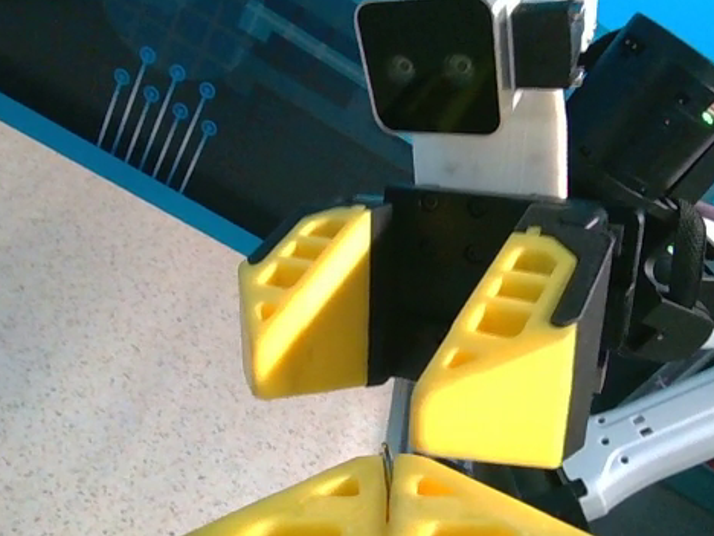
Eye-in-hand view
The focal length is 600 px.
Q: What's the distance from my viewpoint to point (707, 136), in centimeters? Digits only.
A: 21.3
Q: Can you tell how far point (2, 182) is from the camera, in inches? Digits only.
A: 23.3
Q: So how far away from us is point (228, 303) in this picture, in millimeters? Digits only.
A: 623
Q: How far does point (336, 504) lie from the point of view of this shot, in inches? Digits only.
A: 2.9
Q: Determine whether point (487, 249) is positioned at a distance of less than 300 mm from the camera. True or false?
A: true
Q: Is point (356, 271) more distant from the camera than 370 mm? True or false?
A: false
